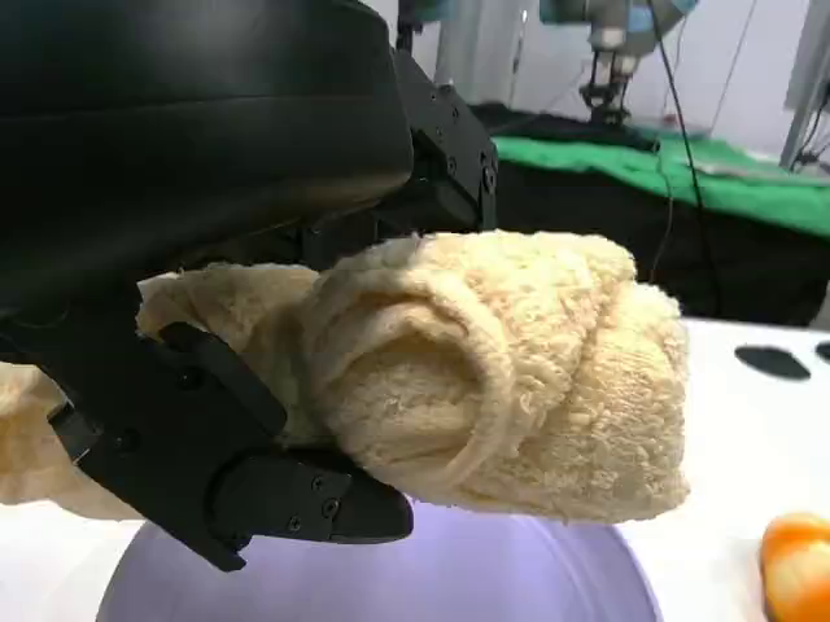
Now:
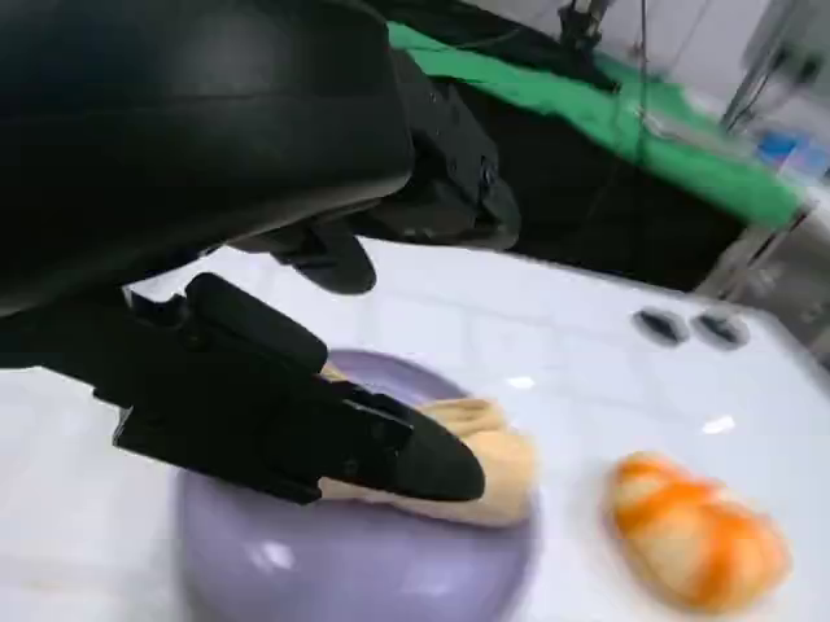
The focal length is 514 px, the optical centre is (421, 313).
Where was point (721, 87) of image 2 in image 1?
[770, 139]
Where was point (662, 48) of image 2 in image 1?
[697, 117]
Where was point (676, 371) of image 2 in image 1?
[813, 409]
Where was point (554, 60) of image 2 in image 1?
[585, 133]
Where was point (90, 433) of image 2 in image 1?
[24, 544]
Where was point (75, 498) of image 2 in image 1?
out of view
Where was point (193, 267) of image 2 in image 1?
hidden
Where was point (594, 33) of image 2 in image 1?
[621, 105]
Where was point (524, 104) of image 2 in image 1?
[557, 166]
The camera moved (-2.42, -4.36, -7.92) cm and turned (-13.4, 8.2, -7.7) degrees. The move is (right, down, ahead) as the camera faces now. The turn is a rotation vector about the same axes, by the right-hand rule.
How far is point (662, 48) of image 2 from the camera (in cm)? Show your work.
Same point in image 1: (697, 117)
Lens distortion: small
With the camera's turn undone = (697, 117) rotated by (13.4, -8.2, 7.7) degrees = (666, 22)
Parallax in y = 22 - 48 = -26 px
Pixels from centre = 22 - 313 = -291 px
Depth = (focal length * move down - pixels from centre * move ahead) / parallax = (514 * (-4.36) - (-291) * (-7.92)) / (-26) = (-2241.04 - 2304.72) / (-26) = -4545.76 / (-26) = 174.8 cm
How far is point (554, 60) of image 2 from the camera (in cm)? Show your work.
Same point in image 1: (585, 133)
Lens distortion: small
With the camera's turn undone = (585, 133) rotated by (13.4, -8.2, 7.7) degrees = (553, 16)
Parallax in y = 16 - 60 = -44 px
Pixels from centre = 16 - 313 = -297 px
Depth = (focal length * move down - pixels from centre * move ahead) / parallax = (514 * (-4.36) - (-297) * (-7.92)) / (-44) = (-2241.04 - 2352.24) / (-44) = -4593.28 / (-44) = 104.4 cm
